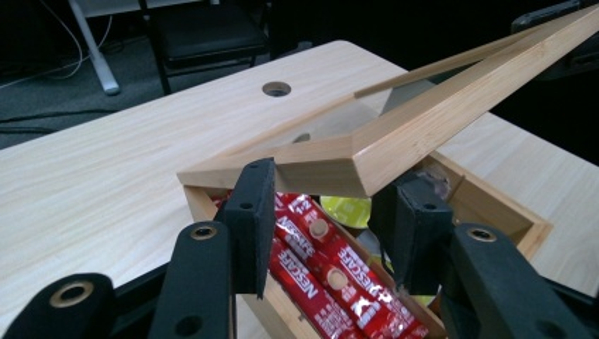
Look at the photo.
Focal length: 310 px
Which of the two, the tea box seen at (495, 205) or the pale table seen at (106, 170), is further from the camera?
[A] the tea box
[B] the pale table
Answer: B
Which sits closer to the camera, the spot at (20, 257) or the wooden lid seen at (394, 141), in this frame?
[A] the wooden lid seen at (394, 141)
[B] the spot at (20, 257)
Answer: A
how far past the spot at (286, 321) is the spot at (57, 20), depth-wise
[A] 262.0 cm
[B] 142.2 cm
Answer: B
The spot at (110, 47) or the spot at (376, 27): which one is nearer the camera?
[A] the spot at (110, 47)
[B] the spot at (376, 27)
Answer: B
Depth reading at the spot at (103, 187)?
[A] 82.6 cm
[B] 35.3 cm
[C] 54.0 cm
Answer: B
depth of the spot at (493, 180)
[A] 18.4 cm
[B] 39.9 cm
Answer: B
